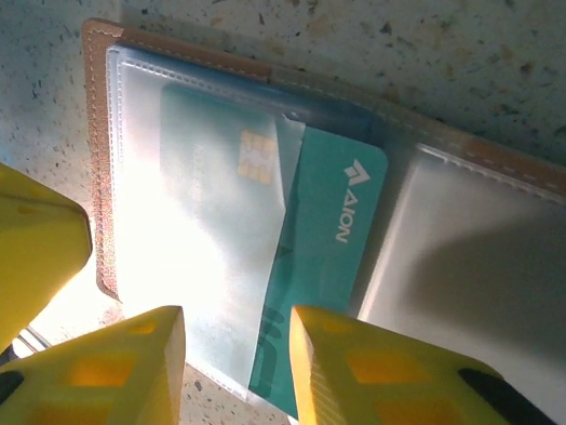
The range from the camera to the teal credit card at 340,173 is 8.1 centimetres.
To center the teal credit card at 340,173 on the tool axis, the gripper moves 2.0 centimetres to the right and 3.5 centimetres up.
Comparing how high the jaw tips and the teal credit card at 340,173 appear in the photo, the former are lower.
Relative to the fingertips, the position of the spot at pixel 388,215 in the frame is higher.
